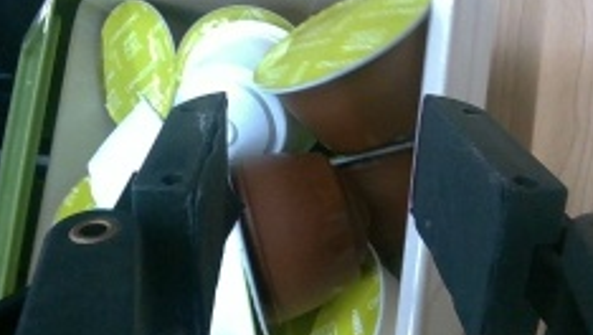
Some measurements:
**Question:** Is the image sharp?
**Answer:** No, it's rather blurry.

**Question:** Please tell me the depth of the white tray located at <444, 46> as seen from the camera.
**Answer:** 13 centimetres

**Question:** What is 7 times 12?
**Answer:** Seven times twelve is 84.

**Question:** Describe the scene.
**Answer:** A black two-fingered gripper reaches over an open box of coffee capsules. Some capsules are brown and some are white, and several have yellow-green foil lids. A wooden surface is visible on the right.

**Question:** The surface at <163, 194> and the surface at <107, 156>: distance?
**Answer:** 11 centimetres

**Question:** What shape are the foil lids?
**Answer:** Round and flat

